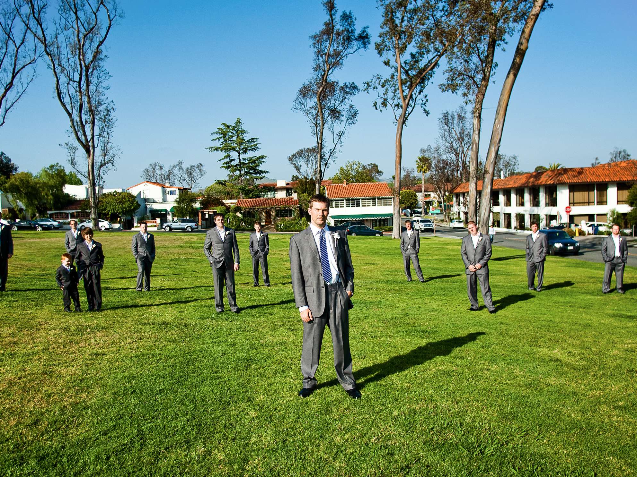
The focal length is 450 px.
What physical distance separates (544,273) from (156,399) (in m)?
16.8

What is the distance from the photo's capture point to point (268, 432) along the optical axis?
417 cm

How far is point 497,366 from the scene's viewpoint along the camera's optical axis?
5.96 meters

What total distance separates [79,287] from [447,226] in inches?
2457

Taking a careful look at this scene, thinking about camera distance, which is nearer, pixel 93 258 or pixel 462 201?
pixel 93 258

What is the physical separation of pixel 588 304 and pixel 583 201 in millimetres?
46480

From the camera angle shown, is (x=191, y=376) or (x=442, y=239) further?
(x=442, y=239)

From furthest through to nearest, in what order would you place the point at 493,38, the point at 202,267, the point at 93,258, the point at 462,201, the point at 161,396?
the point at 462,201 → the point at 493,38 → the point at 202,267 → the point at 93,258 → the point at 161,396

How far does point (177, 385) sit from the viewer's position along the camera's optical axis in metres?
5.24

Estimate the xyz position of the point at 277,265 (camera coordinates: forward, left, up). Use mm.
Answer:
(19943, 1819, -1190)

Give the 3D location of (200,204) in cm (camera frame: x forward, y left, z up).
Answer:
(6966, 1824, 525)

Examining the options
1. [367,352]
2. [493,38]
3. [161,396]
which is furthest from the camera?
[493,38]

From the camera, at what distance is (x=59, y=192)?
69268 millimetres

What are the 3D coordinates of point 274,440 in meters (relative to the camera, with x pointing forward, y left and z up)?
(4.03, 0.39, -1.80)

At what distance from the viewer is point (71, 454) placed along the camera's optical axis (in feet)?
12.4

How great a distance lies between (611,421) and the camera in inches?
174

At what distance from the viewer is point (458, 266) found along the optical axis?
64.8ft

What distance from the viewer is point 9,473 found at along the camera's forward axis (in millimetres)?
3491

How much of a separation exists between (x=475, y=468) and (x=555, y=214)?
55.4 metres

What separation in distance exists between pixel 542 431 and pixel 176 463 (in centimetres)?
325

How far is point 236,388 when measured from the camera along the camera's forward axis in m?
5.15

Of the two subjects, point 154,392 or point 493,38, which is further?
point 493,38

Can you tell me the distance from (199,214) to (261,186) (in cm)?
1301
